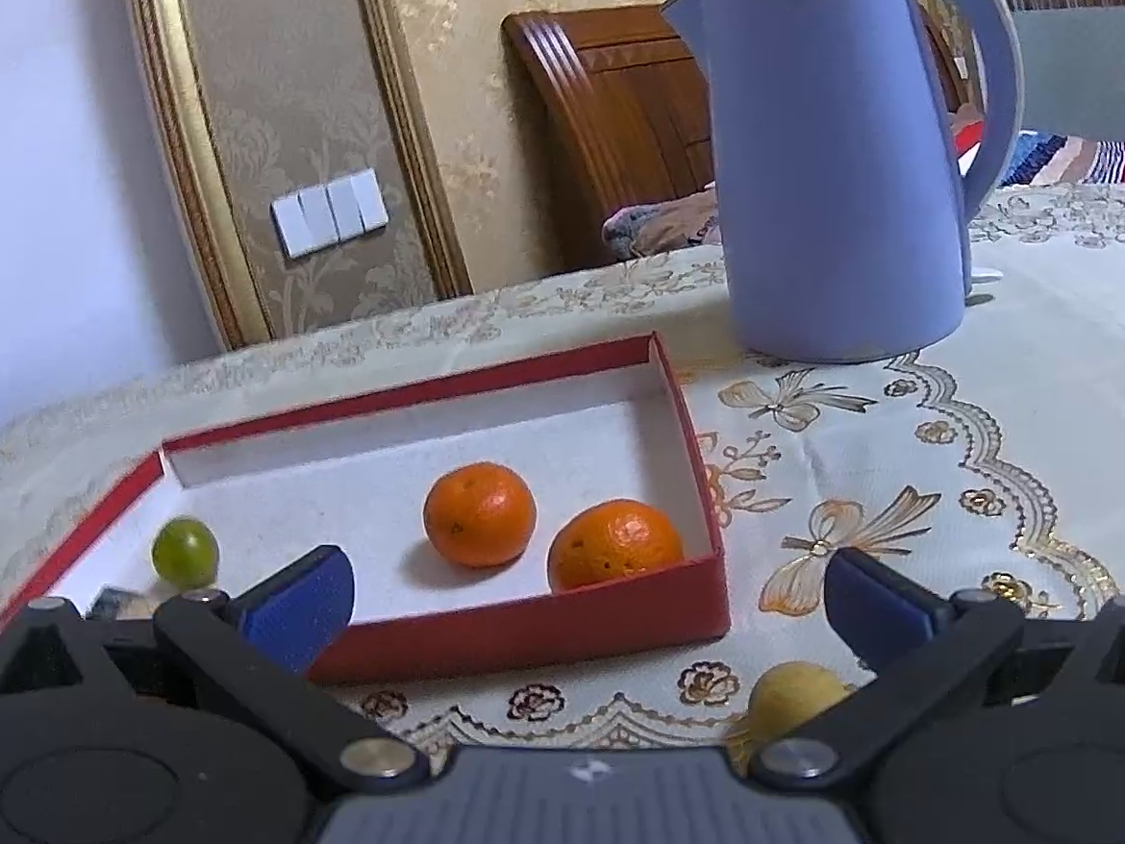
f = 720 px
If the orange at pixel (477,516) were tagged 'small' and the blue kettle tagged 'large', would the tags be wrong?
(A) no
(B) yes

A

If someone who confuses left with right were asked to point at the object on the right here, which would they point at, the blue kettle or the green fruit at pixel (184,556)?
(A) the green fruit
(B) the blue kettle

A

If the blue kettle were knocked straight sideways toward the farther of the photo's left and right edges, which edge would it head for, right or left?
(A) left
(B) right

A

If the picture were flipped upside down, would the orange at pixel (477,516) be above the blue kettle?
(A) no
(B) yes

B

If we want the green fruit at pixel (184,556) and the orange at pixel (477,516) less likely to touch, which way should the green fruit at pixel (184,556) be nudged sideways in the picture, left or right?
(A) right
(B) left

B

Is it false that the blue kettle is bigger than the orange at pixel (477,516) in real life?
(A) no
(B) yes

A

